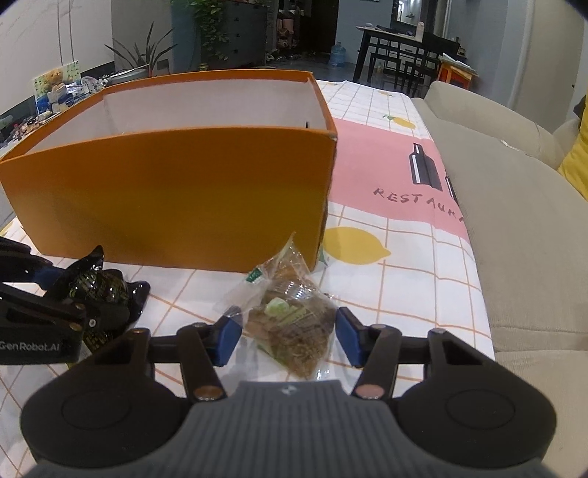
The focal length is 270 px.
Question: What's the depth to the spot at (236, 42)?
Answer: ~95.2 inches

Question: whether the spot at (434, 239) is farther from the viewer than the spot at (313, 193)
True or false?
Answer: true

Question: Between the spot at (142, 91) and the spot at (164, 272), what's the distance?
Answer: ~9.9 inches

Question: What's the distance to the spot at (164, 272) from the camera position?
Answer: ~8.1 inches

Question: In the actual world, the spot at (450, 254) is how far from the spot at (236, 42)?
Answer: ~129.0 inches

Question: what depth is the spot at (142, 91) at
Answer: ~11.0 inches

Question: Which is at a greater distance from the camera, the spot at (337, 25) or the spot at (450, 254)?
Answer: the spot at (337, 25)

